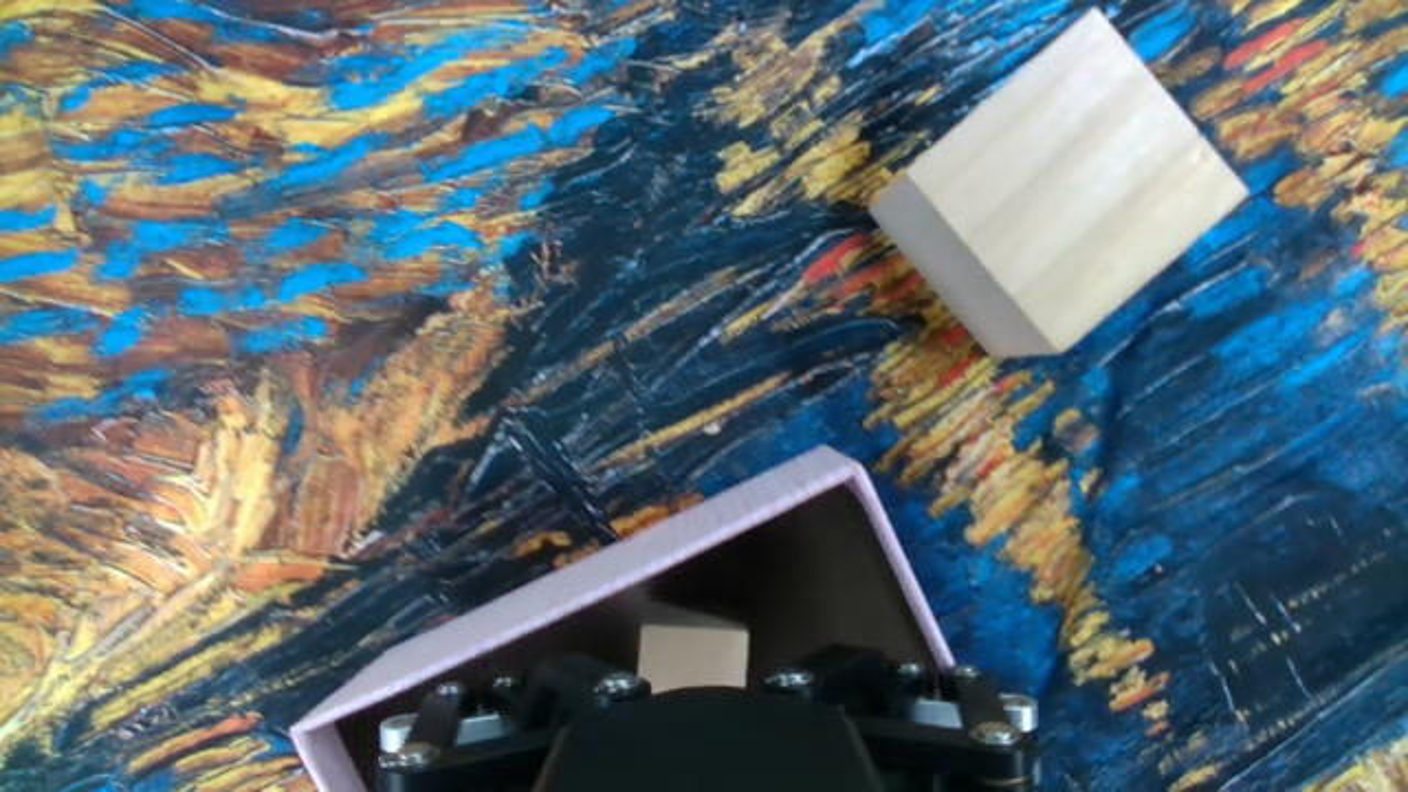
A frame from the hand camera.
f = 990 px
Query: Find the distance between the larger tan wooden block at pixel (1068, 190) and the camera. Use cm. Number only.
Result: 24.2
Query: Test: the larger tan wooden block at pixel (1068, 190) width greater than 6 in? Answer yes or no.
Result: no
